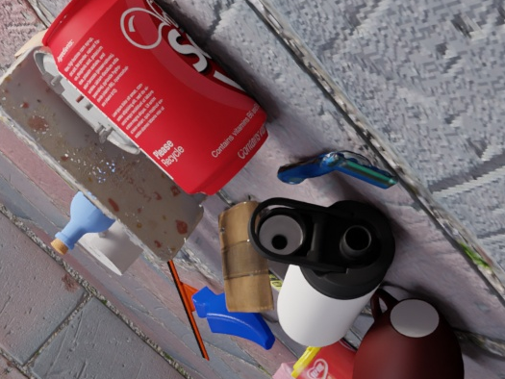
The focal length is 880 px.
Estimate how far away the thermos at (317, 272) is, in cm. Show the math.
Opposite edges: (319, 205), (319, 347)
True size parallel to the image plane ≈ 10.8 cm
Size in pixels = 347 - 205 = 142 px
Depth = focal length · true size / size in pixels = 880 · 10.8 / 142 = 66.9 cm
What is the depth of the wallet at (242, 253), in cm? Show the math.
Opposite edges: (237, 202), (250, 313)
True size parallel to the image plane ≈ 10.2 cm
Size in pixels = √((250 - 237)² + (313 - 202)²) = 112 px
Depth = focal length · true size / size in pixels = 880 · 10.2 / 112 = 80.1 cm
